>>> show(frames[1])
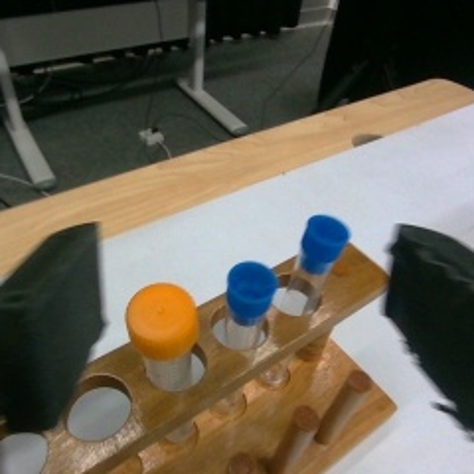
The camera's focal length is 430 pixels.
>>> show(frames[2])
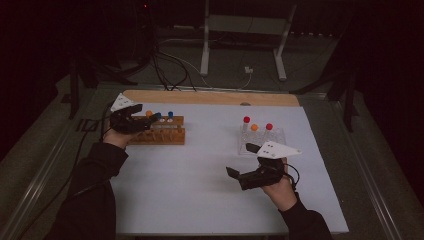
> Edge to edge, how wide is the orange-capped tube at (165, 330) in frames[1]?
0.8 inches
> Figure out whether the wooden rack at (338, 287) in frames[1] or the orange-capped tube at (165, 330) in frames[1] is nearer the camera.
The orange-capped tube
